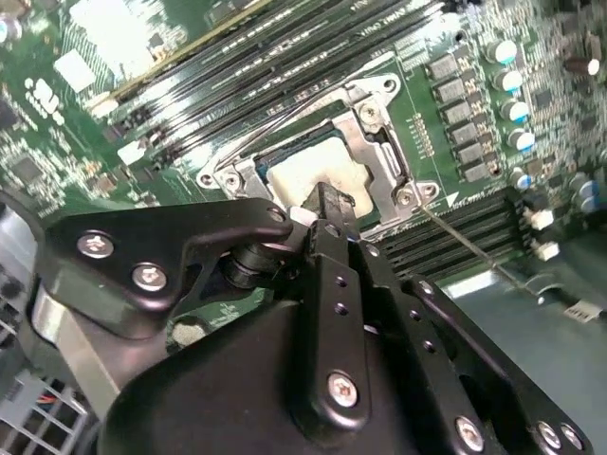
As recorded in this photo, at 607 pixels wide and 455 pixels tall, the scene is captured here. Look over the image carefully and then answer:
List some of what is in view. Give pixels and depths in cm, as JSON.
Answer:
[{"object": "small square silvery cpu", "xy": [296, 176], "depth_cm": 17.4}, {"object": "metal-framed socket", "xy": [379, 142], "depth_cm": 17.4}]

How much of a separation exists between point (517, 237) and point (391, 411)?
0.16 meters

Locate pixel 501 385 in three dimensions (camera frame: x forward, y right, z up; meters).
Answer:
(0.091, 0.049, -0.039)

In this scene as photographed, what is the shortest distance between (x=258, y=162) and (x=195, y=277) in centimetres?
9.0

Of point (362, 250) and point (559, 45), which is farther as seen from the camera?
point (559, 45)

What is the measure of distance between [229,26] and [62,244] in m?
0.12

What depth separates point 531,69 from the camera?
0.16 meters

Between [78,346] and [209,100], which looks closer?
[78,346]

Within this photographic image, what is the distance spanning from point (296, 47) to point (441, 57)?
0.06m

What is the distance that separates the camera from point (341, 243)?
0.400 ft

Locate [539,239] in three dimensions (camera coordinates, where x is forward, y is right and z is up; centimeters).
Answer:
(18.4, 11.7, -0.7)

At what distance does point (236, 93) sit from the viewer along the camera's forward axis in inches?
6.35

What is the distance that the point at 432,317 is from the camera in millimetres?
109

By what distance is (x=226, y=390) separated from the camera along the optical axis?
6.0 cm

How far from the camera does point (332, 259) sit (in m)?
0.10

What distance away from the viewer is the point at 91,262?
6.5 centimetres

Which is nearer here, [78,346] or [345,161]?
[78,346]

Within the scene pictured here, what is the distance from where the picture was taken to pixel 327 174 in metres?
0.17
